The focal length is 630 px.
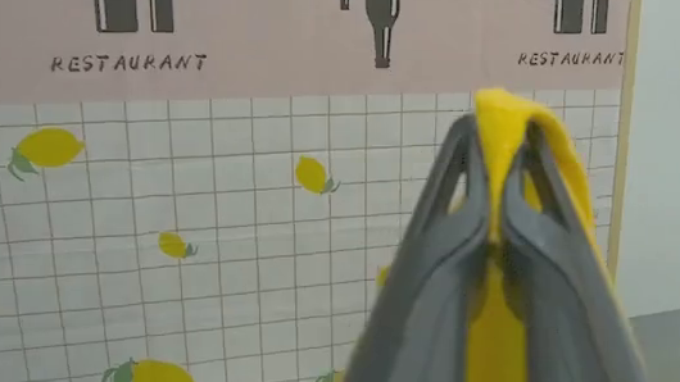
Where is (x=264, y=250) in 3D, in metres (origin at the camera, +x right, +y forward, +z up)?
(-0.100, 0.925, -0.077)

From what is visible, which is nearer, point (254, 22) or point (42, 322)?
point (254, 22)

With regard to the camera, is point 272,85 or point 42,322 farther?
point 42,322

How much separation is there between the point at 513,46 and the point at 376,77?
0.657ft

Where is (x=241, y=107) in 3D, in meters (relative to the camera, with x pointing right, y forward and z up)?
(-0.126, 0.848, 0.112)

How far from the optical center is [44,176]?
33.79 inches

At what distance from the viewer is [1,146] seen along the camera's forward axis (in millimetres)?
840

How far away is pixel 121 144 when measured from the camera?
0.852m

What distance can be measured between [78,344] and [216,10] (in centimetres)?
48.3

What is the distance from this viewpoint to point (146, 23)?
800 millimetres

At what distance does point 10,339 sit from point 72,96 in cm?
33.6

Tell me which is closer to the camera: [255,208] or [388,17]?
[388,17]

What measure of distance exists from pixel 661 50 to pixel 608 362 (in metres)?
1.172

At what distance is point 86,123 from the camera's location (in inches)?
33.00

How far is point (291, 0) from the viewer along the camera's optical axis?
2.634 feet

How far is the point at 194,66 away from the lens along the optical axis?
824 millimetres

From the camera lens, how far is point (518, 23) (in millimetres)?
839

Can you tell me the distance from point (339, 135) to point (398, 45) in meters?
0.147

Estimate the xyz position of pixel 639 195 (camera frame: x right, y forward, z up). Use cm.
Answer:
(57.3, 115.4, -1.5)

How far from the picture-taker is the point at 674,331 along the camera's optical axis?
132.8 cm

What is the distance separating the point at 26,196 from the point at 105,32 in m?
0.229
